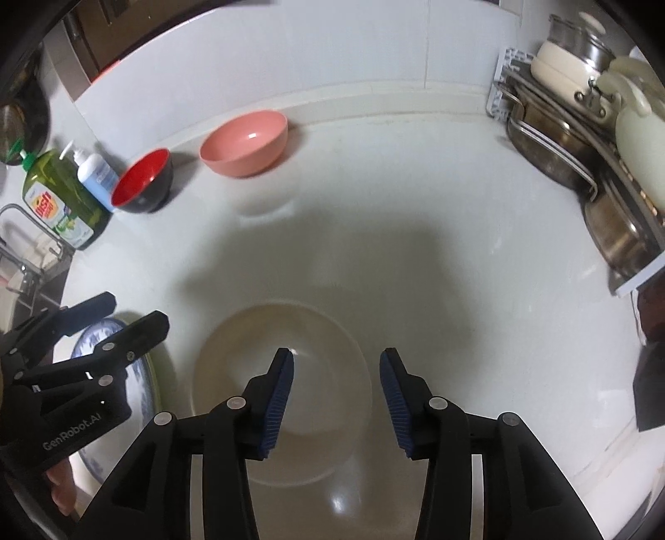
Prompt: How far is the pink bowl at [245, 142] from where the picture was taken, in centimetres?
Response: 32.3 cm

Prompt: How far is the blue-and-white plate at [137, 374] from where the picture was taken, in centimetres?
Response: 18.8 cm

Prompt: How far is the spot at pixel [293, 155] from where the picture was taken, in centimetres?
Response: 32.1 cm

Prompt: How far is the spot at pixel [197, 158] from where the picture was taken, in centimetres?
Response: 35.8 cm

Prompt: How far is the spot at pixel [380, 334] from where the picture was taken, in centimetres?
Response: 20.8 cm

